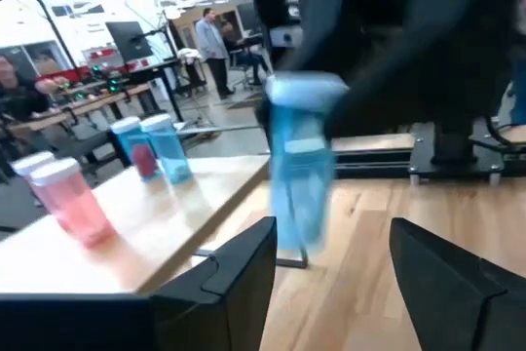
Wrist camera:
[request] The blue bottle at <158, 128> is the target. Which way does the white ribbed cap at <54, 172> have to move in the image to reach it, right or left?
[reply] right
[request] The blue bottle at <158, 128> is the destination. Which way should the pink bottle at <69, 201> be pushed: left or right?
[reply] right
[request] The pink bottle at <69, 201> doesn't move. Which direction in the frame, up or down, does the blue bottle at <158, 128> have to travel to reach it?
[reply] down
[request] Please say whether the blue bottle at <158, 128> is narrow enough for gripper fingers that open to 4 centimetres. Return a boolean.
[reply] true
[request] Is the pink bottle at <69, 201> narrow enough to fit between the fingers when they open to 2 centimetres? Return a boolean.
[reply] false
